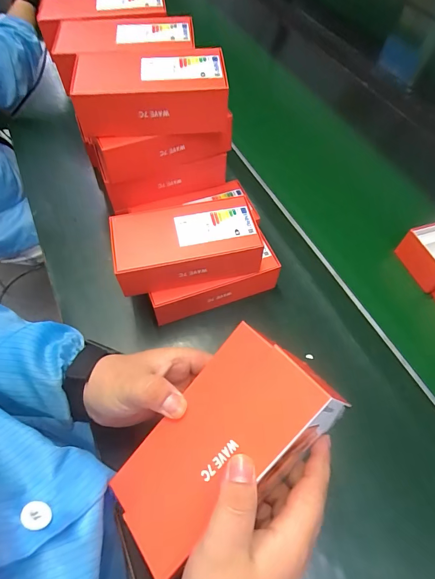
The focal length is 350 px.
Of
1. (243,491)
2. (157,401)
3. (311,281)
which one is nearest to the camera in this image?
(243,491)

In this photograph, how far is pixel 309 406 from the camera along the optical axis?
9.61 inches

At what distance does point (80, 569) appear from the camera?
24.2cm

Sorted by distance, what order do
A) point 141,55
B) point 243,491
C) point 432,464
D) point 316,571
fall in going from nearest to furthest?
point 243,491 < point 316,571 < point 432,464 < point 141,55

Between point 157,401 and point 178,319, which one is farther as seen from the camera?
point 178,319

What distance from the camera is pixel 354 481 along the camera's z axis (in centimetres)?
39.4

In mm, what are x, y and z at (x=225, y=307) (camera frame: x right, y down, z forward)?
(11, 27, 507)

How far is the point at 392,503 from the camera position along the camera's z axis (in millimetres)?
382

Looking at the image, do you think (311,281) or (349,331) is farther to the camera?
(311,281)

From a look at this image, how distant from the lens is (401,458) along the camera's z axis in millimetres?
408

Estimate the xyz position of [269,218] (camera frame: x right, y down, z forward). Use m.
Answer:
(0.088, -0.120, 0.600)

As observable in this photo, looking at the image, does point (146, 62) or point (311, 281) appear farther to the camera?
point (311, 281)

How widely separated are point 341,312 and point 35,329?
0.394 m

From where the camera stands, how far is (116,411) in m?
0.312

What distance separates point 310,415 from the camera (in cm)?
24.3

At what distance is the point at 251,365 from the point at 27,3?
0.821 metres

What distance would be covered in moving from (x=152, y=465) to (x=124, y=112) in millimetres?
387

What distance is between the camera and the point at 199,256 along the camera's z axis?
422 millimetres

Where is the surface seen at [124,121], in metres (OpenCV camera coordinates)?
(-0.113, -0.206, 0.430)

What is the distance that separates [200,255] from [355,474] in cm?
30.7

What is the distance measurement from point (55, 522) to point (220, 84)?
45.4 cm

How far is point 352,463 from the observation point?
1.324ft

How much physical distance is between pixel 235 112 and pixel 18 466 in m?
1.051
